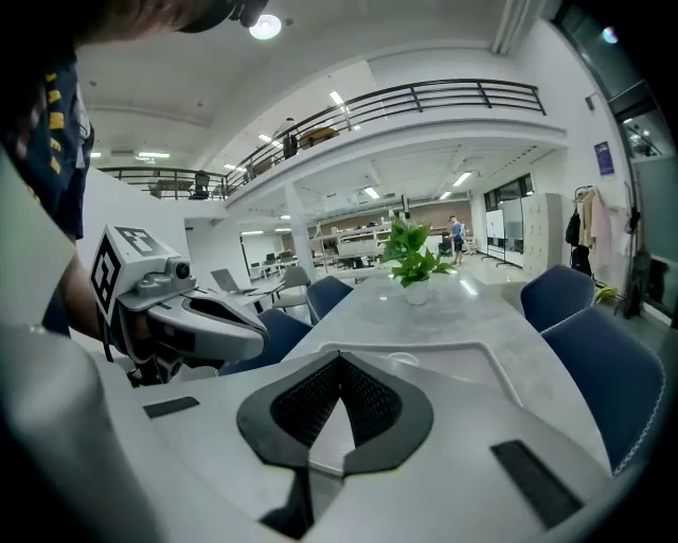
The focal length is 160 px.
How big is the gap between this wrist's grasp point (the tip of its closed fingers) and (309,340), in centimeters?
40.9

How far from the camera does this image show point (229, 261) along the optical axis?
493.9 cm

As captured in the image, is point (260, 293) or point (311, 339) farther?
point (260, 293)

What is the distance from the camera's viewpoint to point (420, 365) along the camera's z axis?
0.917 ft

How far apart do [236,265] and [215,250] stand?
947mm

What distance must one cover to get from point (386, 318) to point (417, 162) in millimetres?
3969

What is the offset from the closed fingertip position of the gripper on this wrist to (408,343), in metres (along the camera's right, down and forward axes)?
(0.183, 0.127, 0.270)

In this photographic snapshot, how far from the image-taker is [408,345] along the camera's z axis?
32.8 cm

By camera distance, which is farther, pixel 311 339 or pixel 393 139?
pixel 393 139

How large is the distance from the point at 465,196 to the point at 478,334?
22.162ft

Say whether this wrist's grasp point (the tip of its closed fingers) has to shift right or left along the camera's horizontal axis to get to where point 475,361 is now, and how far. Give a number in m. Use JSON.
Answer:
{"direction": "right", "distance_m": 0.276}

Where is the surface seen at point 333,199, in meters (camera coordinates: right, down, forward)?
(-0.122, -1.266, 2.606)

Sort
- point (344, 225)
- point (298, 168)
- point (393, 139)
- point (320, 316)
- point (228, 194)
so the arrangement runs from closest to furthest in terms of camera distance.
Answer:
1. point (320, 316)
2. point (393, 139)
3. point (298, 168)
4. point (228, 194)
5. point (344, 225)

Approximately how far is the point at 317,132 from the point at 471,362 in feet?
12.778

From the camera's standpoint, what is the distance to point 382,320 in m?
0.514

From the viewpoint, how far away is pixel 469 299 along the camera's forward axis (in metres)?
0.505

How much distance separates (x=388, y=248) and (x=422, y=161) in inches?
150.70

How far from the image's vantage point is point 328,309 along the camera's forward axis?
76.3cm

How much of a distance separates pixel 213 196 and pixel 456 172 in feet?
22.623

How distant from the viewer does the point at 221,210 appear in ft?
12.082

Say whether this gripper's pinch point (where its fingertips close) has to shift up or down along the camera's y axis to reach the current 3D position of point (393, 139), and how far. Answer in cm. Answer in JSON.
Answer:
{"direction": "up", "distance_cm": 210.7}

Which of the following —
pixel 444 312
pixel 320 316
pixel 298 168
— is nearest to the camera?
pixel 444 312

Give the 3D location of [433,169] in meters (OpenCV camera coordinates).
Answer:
(2.328, -2.600, 3.238)

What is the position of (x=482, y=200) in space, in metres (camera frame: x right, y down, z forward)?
(5.188, -2.648, 4.395)

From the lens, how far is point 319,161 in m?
2.487

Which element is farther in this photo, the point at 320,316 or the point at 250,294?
the point at 250,294

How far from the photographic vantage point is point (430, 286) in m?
0.713
